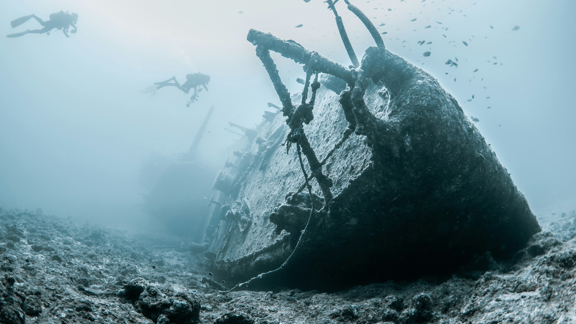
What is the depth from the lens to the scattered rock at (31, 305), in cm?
214.1
